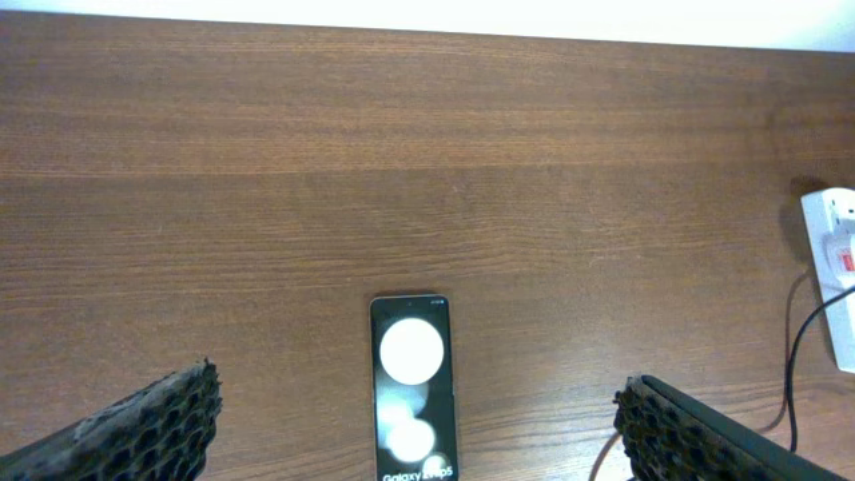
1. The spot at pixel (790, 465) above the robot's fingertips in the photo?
no
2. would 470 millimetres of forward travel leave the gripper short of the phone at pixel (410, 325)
no
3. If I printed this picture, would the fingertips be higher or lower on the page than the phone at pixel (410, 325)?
lower
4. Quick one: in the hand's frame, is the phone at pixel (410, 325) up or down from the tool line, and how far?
down: 163 millimetres
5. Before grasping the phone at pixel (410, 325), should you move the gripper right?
no
